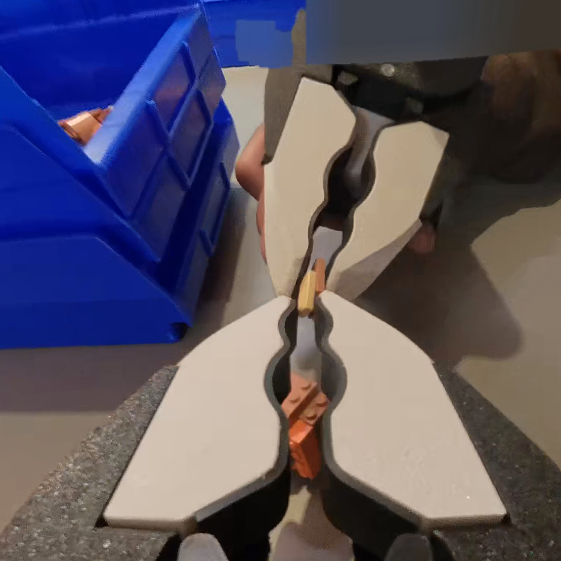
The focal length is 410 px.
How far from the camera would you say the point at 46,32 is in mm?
331

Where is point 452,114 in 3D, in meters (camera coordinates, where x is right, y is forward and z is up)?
(0.072, 0.173, 0.067)

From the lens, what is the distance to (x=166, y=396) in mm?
87

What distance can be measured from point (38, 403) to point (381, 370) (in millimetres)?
247

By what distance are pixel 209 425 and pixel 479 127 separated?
6.41 inches

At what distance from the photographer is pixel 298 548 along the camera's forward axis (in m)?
0.172

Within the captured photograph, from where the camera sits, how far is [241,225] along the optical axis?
1.137 ft

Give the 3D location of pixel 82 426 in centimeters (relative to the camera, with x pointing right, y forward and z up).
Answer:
(-11.5, 24.0, -8.8)

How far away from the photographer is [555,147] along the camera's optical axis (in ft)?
0.965

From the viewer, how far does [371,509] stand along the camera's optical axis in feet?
0.204

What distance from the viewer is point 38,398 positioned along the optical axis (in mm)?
260

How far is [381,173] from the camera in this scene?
163mm

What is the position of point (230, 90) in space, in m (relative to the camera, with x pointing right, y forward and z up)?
(-0.057, 0.540, 0.227)

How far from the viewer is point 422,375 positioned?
88 mm

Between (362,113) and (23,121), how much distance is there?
13.2cm
